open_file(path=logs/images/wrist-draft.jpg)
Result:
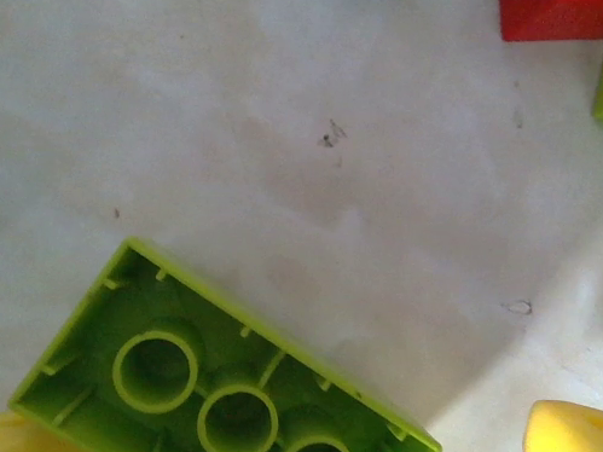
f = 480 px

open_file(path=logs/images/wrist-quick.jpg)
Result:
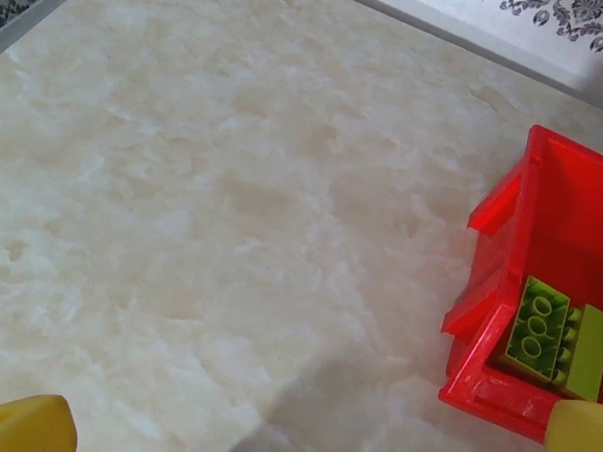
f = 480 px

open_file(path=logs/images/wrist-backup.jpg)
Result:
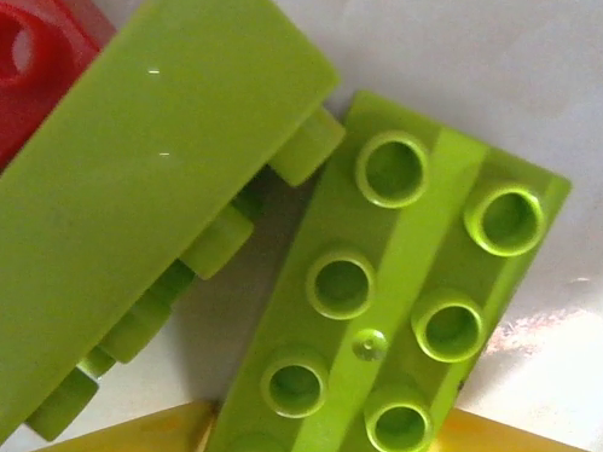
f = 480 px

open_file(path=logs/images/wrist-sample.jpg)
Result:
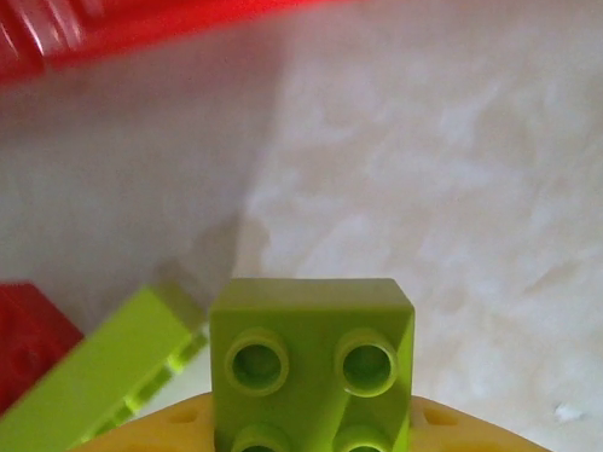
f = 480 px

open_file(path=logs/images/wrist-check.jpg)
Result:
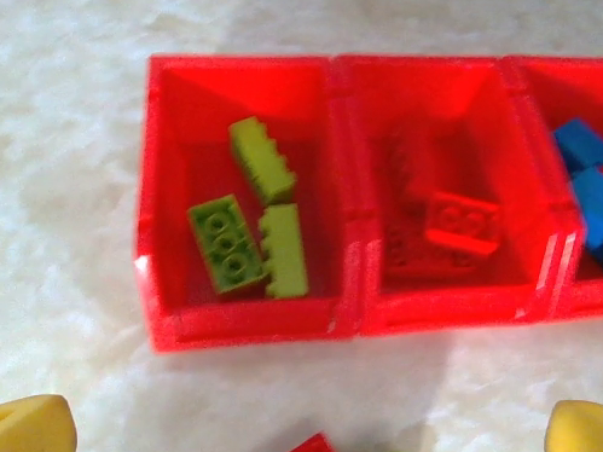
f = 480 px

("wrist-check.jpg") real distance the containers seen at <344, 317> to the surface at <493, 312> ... 9.5 cm
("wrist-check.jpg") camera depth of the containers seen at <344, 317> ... 27.6 cm
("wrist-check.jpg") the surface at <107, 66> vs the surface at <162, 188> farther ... the surface at <107, 66>
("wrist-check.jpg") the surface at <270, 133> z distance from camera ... 36.7 cm
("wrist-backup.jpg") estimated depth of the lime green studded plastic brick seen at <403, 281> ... 6.9 cm
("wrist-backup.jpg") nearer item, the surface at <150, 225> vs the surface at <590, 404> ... the surface at <150, 225>
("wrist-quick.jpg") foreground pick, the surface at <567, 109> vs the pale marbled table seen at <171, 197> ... the pale marbled table seen at <171, 197>
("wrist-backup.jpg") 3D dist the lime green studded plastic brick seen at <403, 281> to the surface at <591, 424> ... 5.8 cm
